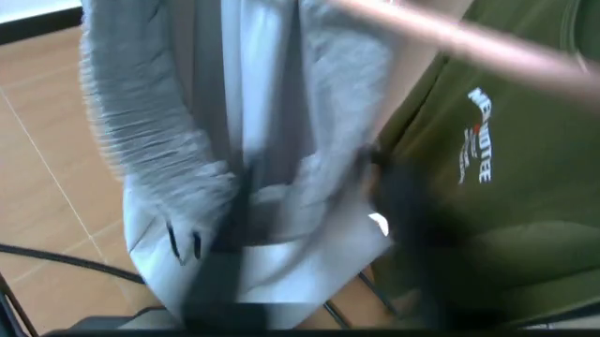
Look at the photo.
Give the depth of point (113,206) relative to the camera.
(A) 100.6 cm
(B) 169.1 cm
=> (A) 100.6 cm
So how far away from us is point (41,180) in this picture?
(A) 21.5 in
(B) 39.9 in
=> (B) 39.9 in
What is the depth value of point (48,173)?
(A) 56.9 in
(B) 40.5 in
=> (B) 40.5 in
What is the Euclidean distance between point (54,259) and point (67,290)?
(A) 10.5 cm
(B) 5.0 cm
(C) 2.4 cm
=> (A) 10.5 cm
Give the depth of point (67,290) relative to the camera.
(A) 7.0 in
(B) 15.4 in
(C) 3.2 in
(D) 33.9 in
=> (D) 33.9 in
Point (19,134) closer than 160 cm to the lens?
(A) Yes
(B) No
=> (A) Yes
